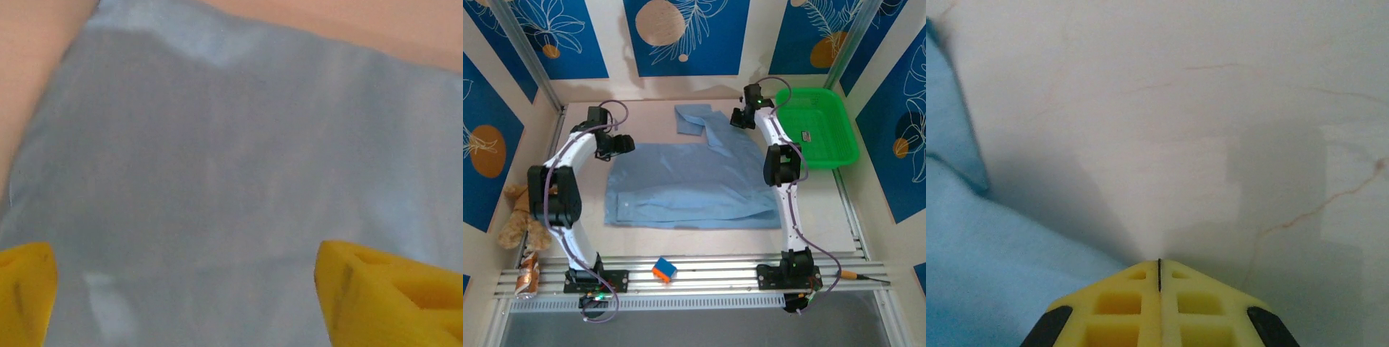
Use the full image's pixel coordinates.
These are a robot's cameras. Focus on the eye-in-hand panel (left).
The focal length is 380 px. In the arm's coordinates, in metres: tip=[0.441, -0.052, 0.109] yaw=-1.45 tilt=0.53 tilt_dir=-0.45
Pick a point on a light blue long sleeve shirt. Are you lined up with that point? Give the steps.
Light blue long sleeve shirt: pixel (245, 161)
Where the gripper would land: (130, 198)
Offset right in the image ≈ 0.057 m
Offset up in the image ≈ 0.015 m
Image right, in the arm's axes = (cos(yaw), sin(yaw)) = (cos(-1.45), sin(-1.45)) = (0.121, -0.993)
Image up, in the arm's axes = (-sin(yaw), cos(yaw)) = (0.993, 0.121)
Move = offset right × image right + offset up × image up = 0.057 × (0.121, -0.993) + 0.015 × (0.993, 0.121) = (0.022, -0.055) m
Target = tip + move = (0.441, -0.052) + (0.022, -0.055) = (0.463, -0.107) m
Length of the move = √(0.022² + (-0.055)²) = 0.059 m
Lined up (within 0.02 m)? 0.059 ≥ 0.02, so no
